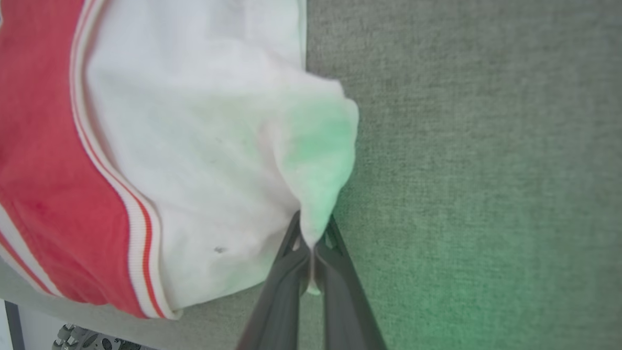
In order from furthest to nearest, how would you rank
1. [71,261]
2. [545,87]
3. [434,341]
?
[71,261], [434,341], [545,87]

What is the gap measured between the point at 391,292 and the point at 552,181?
62 mm

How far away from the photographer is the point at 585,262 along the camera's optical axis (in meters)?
0.08

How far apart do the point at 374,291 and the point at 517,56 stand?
0.09 meters

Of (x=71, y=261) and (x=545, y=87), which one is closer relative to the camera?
(x=545, y=87)

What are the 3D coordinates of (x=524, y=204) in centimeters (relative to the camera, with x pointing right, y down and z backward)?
(6.4, 0.9, -7.8)

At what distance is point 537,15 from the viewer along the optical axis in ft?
0.22

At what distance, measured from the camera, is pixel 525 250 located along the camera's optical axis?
0.263 feet

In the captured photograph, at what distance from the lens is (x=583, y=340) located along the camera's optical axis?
0.08 metres

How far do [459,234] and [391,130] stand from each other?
40 mm

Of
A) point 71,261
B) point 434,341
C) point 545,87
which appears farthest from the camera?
point 71,261

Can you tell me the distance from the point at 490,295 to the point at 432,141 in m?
0.05

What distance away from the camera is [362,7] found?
0.08 meters

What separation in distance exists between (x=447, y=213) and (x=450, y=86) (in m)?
0.04

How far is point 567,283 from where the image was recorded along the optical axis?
7.9 centimetres

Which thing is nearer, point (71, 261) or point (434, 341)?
point (434, 341)

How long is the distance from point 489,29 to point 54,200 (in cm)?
19.4

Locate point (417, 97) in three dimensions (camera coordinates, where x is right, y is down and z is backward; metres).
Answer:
(0.033, -0.024, -0.080)

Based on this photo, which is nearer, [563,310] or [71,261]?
[563,310]

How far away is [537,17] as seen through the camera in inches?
2.66

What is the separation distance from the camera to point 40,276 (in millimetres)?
131

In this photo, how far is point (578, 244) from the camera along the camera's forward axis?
7.6 centimetres

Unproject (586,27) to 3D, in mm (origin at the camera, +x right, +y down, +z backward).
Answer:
(73, -39, -65)
